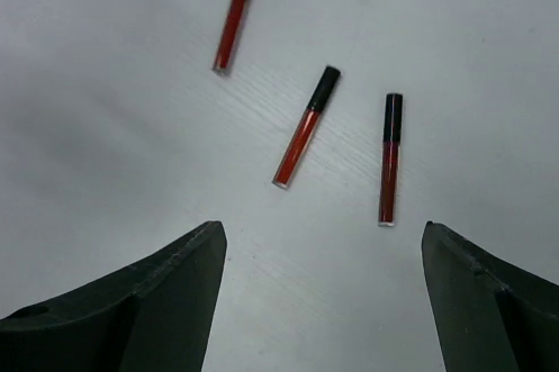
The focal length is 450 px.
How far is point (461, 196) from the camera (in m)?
0.34
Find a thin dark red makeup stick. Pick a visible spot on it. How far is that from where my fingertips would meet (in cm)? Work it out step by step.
Where the fingertips would meet: pixel (321, 231), depth ≈ 14.9 cm
Thin dark red makeup stick: pixel (306, 128), depth ≈ 34.8 cm
Ahead = object depth - fingertip depth = 34.8 - 14.9 = 19.9 cm
Right of the fingertips ≈ -1.1 cm
Down from the fingertips ≈ -5.2 cm
Straight-line distance = √(ahead² + right² + down²) = √(19.9² + (-1.1)² + (-5.2)²) = 20.6 cm
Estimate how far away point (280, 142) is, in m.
0.36
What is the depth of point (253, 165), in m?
0.36
